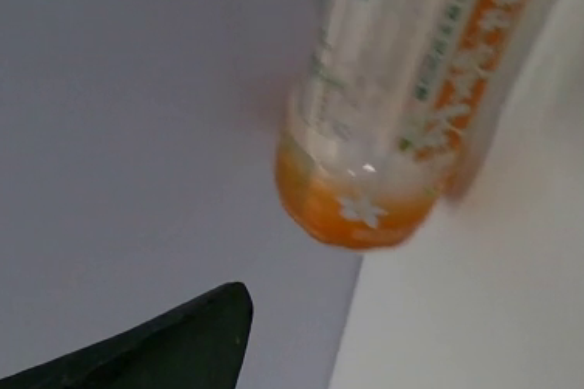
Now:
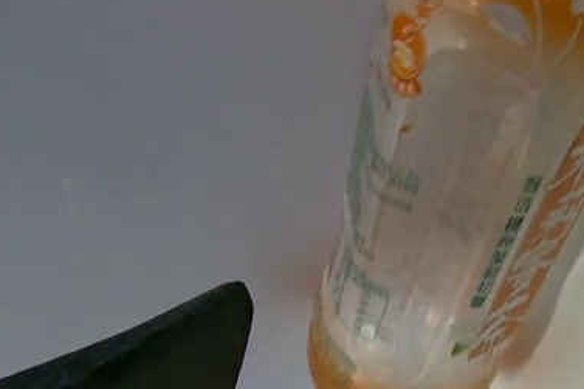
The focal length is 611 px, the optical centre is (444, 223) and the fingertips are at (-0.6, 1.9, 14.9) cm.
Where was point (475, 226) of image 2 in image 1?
[420, 14]
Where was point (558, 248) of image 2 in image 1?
[496, 60]
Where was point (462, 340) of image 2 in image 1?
[407, 135]
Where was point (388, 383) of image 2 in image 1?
[342, 179]
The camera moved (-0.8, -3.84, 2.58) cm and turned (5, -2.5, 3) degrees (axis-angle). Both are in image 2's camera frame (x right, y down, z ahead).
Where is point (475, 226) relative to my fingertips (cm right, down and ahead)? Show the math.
Match in image 1: (420, 14)
Lens distortion: small
Corrected for the turn = (420, 14) rotated by (-5, 2.5, -3) degrees = (438, 73)
Shift in y = 73 - 226 = -153 px
Pixels from centre = 73 - 223 = -150 px
Depth = (focal length · move down - pixels from centre · move ahead) / shift = (611 · (-3.84) - (-150) · 2.58) / (-153) = (-2346.24 - (-387)) / (-153) = -1959.24 / (-153) = 12.8 cm
Right of the camera = (x - centre x) · depth / focal length = (475 - 444) · 12.8 / 611 = 0.6 cm
Down from the camera = (y - centre y) · depth / focal length = (226 - 223) · 12.8 / 611 = 0.1 cm
Offset = (right, down, depth) - fingertips = (0.6, 0.1, 12.8) - (-0.6, 1.9, 14.9) = (1.2, -1.8, -2.1) cm
Between the fingers? no
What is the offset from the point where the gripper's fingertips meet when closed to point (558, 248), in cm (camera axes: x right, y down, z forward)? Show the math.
Match in image 1: (496, 60)
Lens distortion: small
Corrected for the turn = (496, 60) rotated by (-5, 2.5, -3) degrees = (515, 112)
Shift in y = 112 - 248 = -136 px
Pixels from centre = 112 - 223 = -111 px
Depth = (focal length · move down - pixels from centre · move ahead) / shift = (611 · (-3.84) - (-111) · 2.58) / (-136) = (-2346.24 - (-286.38)) / (-136) = -2059.86 / (-136) = 15.1 cm
Right of the camera = (x - centre x) · depth / focal length = (558 - 444) · 15.1 / 611 = 2.8 cm
Down from the camera = (y - centre y) · depth / focal length = (248 - 223) · 15.1 / 611 = 0.6 cm
Offset = (right, down, depth) - fingertips = (2.8, 0.6, 15.1) - (-0.6, 1.9, 14.9) = (3.4, -1.3, 0.2) cm
Between the fingers? maybe
